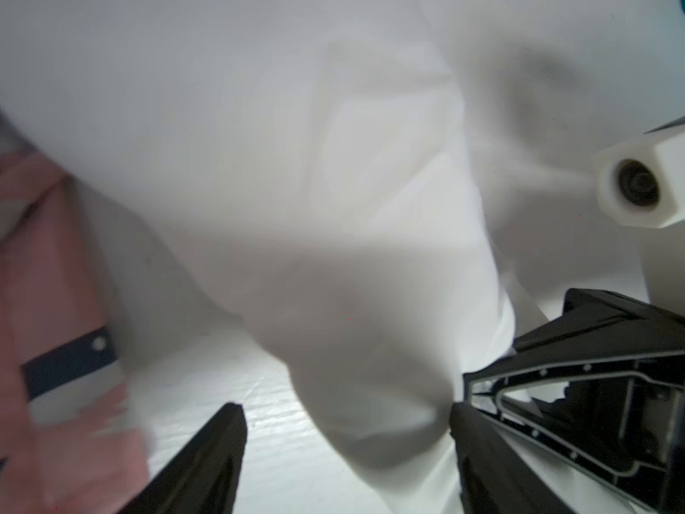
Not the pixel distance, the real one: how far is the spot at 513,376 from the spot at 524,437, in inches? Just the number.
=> 0.9
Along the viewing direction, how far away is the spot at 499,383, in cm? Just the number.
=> 11.9
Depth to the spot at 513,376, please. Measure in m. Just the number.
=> 0.118
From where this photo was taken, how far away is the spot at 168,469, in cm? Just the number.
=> 6.8
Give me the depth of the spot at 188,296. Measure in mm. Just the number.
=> 120
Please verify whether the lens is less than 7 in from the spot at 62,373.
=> Yes.
